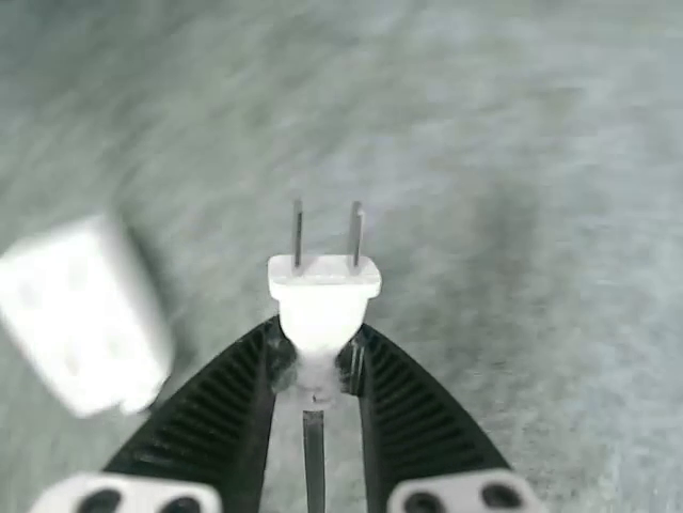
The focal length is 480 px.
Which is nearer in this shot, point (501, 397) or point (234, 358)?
point (234, 358)

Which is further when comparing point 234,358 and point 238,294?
point 238,294

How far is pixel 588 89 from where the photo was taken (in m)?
0.162

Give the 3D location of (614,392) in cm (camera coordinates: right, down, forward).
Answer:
(11.8, 6.0, 20.7)

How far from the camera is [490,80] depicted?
0.155 meters

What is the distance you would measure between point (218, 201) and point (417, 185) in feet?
0.214

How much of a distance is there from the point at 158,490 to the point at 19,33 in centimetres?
12.6

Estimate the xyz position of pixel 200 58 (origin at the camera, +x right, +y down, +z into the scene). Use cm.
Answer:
(-4.0, -5.6, 14.2)

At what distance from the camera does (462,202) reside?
166mm

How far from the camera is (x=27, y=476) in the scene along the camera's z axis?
0.548 ft

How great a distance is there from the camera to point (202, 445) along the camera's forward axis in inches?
3.40

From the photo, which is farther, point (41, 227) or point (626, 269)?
point (626, 269)

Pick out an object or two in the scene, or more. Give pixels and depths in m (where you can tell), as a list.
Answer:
- small white two-prong plug (323, 286)
- white plastic outlet block (80, 315): 0.152 m

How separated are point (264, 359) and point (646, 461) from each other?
0.684 ft

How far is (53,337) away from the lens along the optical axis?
0.496ft

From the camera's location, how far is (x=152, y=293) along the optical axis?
0.512ft

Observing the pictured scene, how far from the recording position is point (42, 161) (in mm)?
139

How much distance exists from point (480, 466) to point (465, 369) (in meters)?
0.108
